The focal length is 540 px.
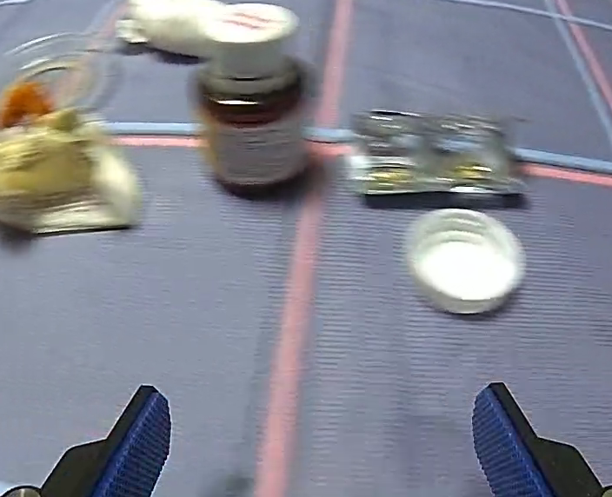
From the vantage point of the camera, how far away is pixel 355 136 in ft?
0.781

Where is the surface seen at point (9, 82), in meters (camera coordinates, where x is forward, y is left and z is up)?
(0.278, 0.180, 0.102)

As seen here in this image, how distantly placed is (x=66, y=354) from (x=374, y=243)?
120mm

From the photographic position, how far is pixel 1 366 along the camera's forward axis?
16.8 centimetres

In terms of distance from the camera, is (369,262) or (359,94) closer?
(369,262)

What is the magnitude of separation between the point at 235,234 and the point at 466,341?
0.094m

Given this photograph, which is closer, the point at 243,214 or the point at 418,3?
the point at 243,214

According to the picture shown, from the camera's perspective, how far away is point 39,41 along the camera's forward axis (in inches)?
12.07

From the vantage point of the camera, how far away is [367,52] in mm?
284

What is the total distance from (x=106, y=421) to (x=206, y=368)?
38mm

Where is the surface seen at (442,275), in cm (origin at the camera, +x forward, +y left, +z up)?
(18.8, -4.9, -0.9)

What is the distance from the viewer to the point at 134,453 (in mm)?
95

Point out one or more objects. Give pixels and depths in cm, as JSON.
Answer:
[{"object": "foil blister pack", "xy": [435, 155], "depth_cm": 22.8}, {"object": "white cap", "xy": [254, 44], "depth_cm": 16.8}, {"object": "crumpled beige wrapper", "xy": [45, 177], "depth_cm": 19.2}, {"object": "white lid", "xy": [467, 260], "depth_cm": 19.1}]

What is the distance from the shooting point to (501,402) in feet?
0.343

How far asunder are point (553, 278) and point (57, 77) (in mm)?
278

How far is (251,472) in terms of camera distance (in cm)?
14.9

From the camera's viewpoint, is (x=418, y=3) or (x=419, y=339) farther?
(x=418, y=3)

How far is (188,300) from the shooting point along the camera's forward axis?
186 mm
